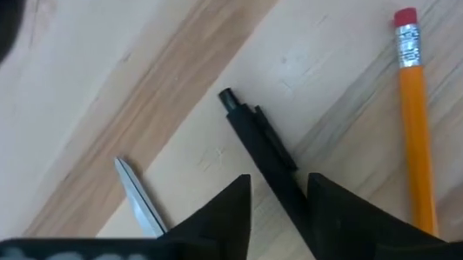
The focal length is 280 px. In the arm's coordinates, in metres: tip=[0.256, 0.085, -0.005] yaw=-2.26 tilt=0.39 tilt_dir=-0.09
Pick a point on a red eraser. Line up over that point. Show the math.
Red eraser: at (405, 17)
Where the gripper would land: (282, 186)
Offset right in the picture: about 0.043 m
Offset up in the picture: about 0.060 m
Picture right, in the arm's axes = (cos(yaw), sin(yaw)) = (cos(-2.26), sin(-2.26)) = (-0.636, -0.772)
Picture up, in the arm's axes = (-sin(yaw), cos(yaw)) = (0.772, -0.636)
Move = offset right * picture right + offset up * picture up = 0.043 * (-0.636, -0.772) + 0.060 * (0.772, -0.636) = (0.019, -0.071) m
New position = tip + move = (0.256, 0.085) + (0.019, -0.071) = (0.275, 0.014) m
Distance to move = sqrt(0.019^2 + (-0.071)^2) = 0.073 m
Lined up before moving (within 0.02 m)? 0.073 >= 0.02, so no
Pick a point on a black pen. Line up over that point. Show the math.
Black pen: at (259, 139)
Where the gripper would land: (282, 186)
Offset right in the picture: about -0.007 m
Offset up in the picture: about 0.018 m
Picture right, in the arm's axes = (cos(yaw), sin(yaw)) = (cos(-2.26), sin(-2.26)) = (-0.636, -0.772)
Picture up, in the arm's axes = (-sin(yaw), cos(yaw)) = (0.772, -0.636)
Move = offset right * picture right + offset up * picture up = -0.007 * (-0.636, -0.772) + 0.018 * (0.772, -0.636) = (0.018, -0.006) m
New position = tip + move = (0.256, 0.085) + (0.018, -0.006) = (0.274, 0.079) m
Distance to move = sqrt(0.018^2 + (-0.006)^2) = 0.019 m
Lined up before moving (within 0.02 m)? 0.019 < 0.02, so yes
